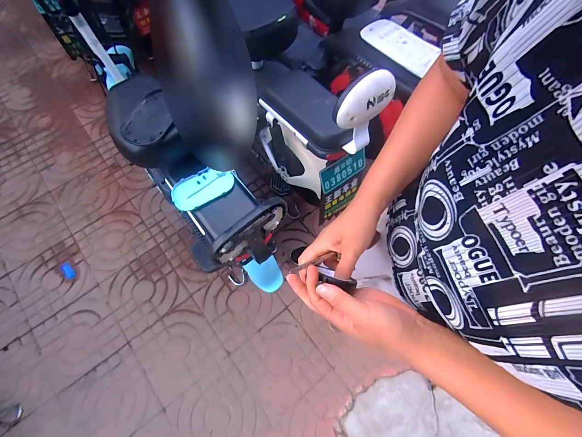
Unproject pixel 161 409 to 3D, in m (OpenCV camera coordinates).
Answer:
(-0.496, 0.731, 1.067)

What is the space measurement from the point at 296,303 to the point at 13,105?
1989mm

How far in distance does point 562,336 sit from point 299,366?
1.118m

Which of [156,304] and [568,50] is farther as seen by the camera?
[156,304]

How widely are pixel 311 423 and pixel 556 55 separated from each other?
1247 mm

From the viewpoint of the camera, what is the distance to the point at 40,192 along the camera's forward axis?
1433 millimetres

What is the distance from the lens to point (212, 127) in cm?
157.6

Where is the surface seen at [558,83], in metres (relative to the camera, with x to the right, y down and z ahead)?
(0.172, -0.087, 0.179)

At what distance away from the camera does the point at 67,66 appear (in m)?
1.735

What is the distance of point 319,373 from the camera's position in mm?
1158

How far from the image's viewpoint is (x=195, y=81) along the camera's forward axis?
132.6 centimetres

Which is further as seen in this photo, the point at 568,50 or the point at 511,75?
the point at 511,75

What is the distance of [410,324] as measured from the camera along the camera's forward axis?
30.4cm

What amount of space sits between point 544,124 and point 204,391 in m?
1.288

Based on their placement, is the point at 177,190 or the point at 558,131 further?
the point at 177,190

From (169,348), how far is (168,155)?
0.865m

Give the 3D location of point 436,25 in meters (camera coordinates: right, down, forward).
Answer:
(0.613, -0.815, 1.175)

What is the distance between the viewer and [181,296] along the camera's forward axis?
48.42 inches

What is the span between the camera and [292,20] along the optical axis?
0.785 metres

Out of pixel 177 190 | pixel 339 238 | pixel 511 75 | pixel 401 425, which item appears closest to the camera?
pixel 511 75

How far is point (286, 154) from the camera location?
1048 mm

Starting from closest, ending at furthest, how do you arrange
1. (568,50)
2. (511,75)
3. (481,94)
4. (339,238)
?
1. (568,50)
2. (511,75)
3. (481,94)
4. (339,238)

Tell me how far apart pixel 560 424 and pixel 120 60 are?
1570mm
